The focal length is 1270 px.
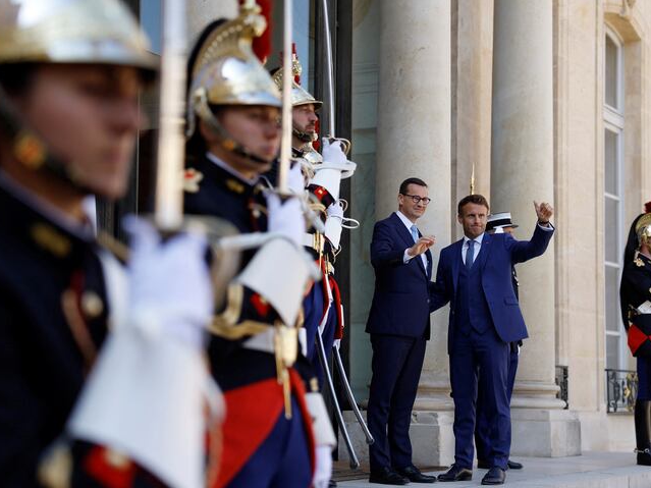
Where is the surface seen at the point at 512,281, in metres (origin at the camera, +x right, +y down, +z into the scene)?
(1.26, 0.25, 8.55)

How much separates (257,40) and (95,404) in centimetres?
200

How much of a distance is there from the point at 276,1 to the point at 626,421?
724cm

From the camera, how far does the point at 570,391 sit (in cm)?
1249

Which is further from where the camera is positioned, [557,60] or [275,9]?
[557,60]

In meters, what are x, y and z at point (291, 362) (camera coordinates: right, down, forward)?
(-0.08, 0.28, 2.96)

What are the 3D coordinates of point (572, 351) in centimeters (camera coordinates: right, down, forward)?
(246, 108, 1267)

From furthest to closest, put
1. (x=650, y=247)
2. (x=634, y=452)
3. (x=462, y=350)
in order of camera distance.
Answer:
(x=634, y=452) > (x=650, y=247) > (x=462, y=350)

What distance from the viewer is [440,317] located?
9324 millimetres

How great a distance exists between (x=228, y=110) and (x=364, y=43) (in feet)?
23.8

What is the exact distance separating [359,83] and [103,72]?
848cm

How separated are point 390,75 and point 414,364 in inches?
101

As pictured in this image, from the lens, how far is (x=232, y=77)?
302 centimetres

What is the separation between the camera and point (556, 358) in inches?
482

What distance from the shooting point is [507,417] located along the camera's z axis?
8.06 metres

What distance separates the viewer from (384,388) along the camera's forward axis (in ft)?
24.5

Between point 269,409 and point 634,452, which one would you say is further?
point 634,452

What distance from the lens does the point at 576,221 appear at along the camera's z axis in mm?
12758

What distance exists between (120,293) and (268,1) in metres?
1.70

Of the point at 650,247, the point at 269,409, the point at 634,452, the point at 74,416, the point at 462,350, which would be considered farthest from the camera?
the point at 634,452

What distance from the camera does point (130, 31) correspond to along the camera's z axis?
1763 mm

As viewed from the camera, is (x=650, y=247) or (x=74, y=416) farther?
(x=650, y=247)

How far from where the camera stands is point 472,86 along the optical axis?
11.0 metres
